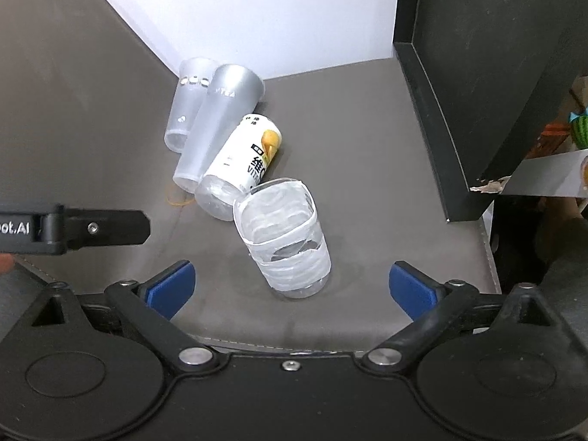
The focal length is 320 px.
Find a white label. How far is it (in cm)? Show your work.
Pixel: (242, 163)
Edges: (227, 140), (267, 167)
Size in the image = sqrt((267 - 227)^2 + (167 - 140)^2) = 48 px
Actual size ≈ 5.8 cm
Depth = focal length * actual size / size in the image = 320 * 5.8 / 48 = 38.7 cm
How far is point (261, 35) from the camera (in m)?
0.470
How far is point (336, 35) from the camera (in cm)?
45.6
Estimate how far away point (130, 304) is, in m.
0.075
